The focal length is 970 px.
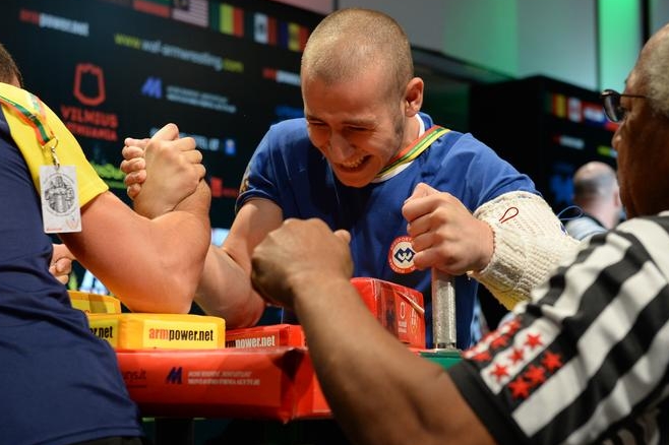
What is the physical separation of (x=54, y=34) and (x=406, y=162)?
2.29 meters

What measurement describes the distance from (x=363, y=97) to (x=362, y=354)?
119cm

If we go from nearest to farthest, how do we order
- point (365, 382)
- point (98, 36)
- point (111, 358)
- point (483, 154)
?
1. point (365, 382)
2. point (111, 358)
3. point (483, 154)
4. point (98, 36)

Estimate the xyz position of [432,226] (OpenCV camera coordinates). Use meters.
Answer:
(0.18, 0.01, 1.81)

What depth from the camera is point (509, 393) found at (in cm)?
103

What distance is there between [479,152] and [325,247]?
3.66ft

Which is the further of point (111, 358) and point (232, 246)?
point (232, 246)

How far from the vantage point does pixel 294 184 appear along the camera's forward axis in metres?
2.45

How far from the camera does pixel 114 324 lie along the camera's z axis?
1652 millimetres

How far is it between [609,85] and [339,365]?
726 cm

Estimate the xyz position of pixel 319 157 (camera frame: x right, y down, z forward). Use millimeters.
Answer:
(-37, -162, 2451)

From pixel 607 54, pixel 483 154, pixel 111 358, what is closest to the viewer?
pixel 111 358

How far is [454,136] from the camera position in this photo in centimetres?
242

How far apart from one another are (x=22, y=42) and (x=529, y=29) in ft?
13.8

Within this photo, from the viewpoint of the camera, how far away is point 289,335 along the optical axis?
1.57 meters

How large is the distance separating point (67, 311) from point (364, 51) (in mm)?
1037

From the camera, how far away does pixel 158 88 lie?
444 centimetres

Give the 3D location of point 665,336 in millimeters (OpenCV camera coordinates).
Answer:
(346, 120, 1020)

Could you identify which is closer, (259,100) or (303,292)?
(303,292)

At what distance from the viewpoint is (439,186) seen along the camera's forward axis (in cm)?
232

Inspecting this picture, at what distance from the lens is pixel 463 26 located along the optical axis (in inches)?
261

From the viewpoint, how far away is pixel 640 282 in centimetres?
103

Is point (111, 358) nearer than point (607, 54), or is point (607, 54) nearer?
point (111, 358)
